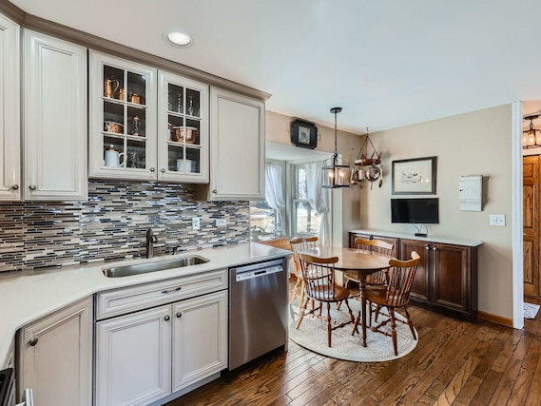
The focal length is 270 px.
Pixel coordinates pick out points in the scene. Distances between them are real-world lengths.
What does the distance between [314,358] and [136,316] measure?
5.20 ft

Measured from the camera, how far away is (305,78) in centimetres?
243

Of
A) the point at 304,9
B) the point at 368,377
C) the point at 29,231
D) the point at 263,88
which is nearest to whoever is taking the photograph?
the point at 304,9

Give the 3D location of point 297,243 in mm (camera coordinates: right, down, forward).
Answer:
(350, 539, 3598)

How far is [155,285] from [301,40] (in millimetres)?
1893

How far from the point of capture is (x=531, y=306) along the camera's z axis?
3.61 meters

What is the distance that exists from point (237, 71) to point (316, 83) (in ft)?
2.41

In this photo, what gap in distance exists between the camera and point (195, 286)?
1937 millimetres

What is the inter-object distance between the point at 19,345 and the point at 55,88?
4.76 ft

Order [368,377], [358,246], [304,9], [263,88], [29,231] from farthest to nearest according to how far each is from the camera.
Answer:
[358,246] → [263,88] → [368,377] → [29,231] → [304,9]

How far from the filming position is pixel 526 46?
1.92 meters

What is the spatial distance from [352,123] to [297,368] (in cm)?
308

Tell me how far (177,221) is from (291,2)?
1884mm

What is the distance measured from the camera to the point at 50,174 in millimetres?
1689

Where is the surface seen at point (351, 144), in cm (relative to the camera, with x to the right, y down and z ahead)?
(129, -94, 435)

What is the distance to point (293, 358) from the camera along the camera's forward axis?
2.43 metres

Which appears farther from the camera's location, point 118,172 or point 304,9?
point 118,172

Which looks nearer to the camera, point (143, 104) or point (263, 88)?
point (143, 104)

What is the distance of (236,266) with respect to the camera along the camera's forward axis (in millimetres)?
2137

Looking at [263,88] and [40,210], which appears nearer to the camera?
[40,210]

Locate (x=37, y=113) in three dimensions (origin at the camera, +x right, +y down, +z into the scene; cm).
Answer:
(-140, -54, 164)

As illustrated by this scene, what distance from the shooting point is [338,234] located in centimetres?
426

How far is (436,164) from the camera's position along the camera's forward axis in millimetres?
3657
